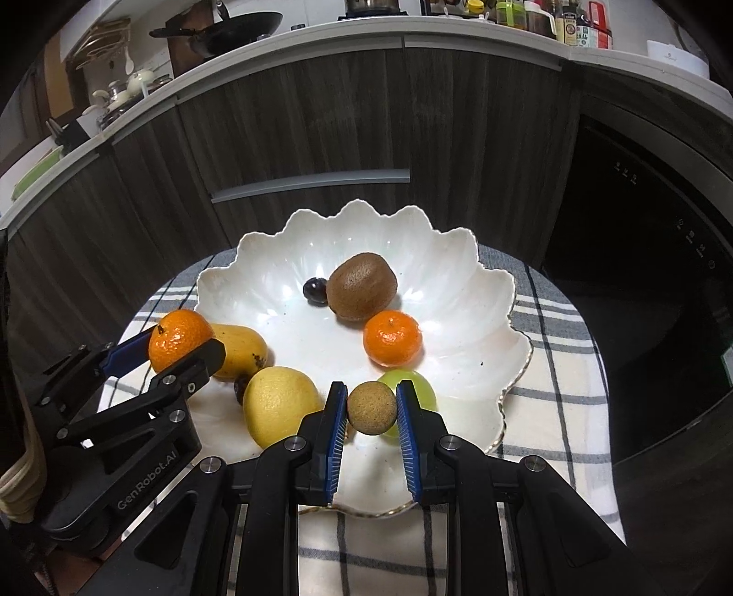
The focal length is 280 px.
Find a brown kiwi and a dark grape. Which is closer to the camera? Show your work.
Brown kiwi: at (363, 287), depth ≈ 23.4 cm
Dark grape: at (315, 290), depth ≈ 27.0 cm
Depths: 23.4 < 27.0
Closer to the camera: brown kiwi
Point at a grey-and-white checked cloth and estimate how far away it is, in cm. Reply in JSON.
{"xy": [555, 367], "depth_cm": 21.9}
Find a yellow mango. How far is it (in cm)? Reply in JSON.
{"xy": [238, 351], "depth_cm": 21.3}
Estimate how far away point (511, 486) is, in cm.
6.2
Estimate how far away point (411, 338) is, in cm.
21.1
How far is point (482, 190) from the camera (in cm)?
62.9
